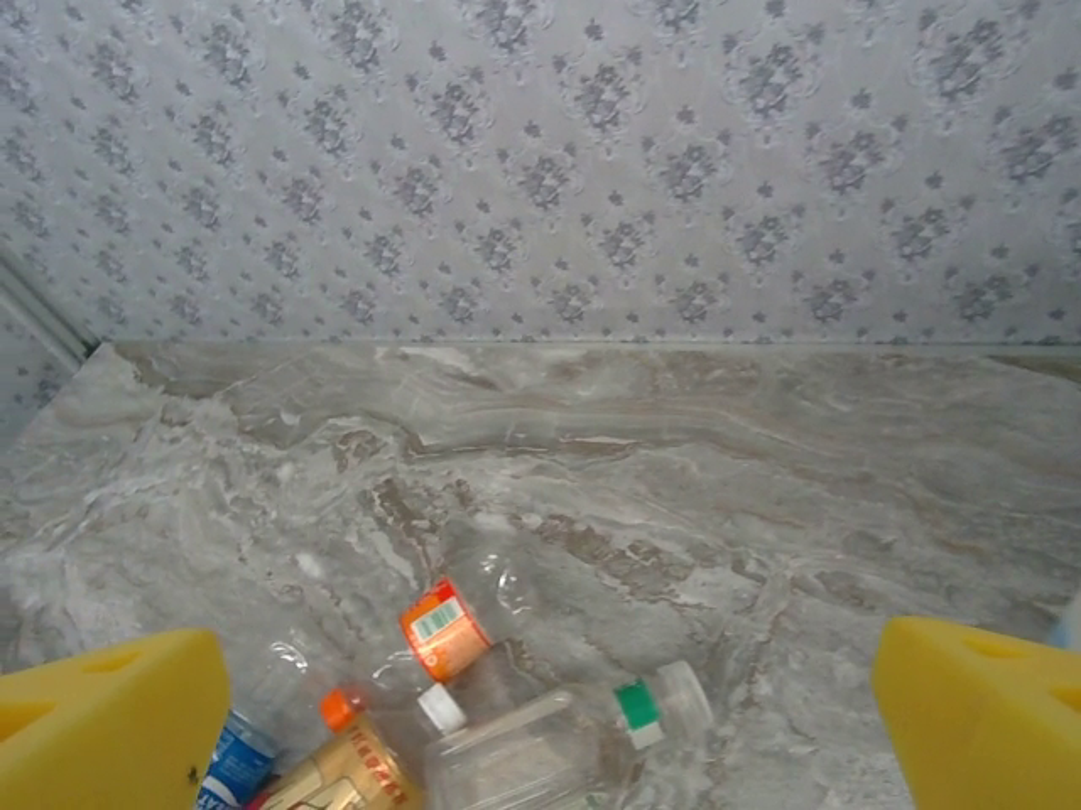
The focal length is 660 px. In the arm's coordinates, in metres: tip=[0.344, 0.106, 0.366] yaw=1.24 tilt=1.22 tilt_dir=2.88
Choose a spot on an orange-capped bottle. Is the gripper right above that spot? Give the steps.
Orange-capped bottle: at (352, 766)
Where the gripper would land: below the picture
Error right in the picture ≈ -0.169 m
Error up in the picture ≈ 0.072 m
Picture right, in the arm's axes = (cos(yaw), sin(yaw)) = (cos(1.24), sin(1.24)) = (0.325, 0.946)
Picture up, in the arm's axes = (-sin(yaw), cos(yaw)) = (-0.946, 0.325)
Move = error right × picture right + error up × picture up = -0.169 × (0.325, 0.946) + 0.072 × (-0.946, 0.325) = (-0.123, -0.136) m
Goal = tip + move = (0.344, 0.106) + (-0.123, -0.136) = (0.221, -0.030) m
Distance to move = √((-0.123)² + (-0.136)²) = 0.183 m
Lined up (within 0.02 m)? 0.183 ≥ 0.02, so no
